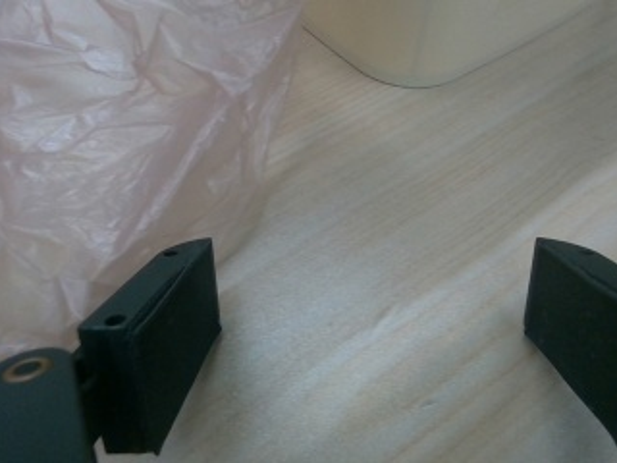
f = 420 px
distance camera the spot at pixel x=182, y=70
a) 7.2 cm b) 15.6 cm c) 3.3 cm d) 1.6 cm
b)
Give me the depth of the bag at pixel x=47, y=136.
a) 36.3 cm b) 8.8 cm c) 14.1 cm d) 22.7 cm
c)
How far apart, point to point, are the bag at pixel x=47, y=136 and the bin at pixel x=423, y=37?
a) 5.8 cm b) 12.4 cm
b)
what is distance of the bin at pixel x=423, y=37 to the camera
a) 39.9 cm b) 7.2 cm c) 12.7 cm d) 22.5 cm
c)
How far does the camera sit from the spot at pixel x=207, y=151?
a) 13.6 cm b) 28.0 cm
a)
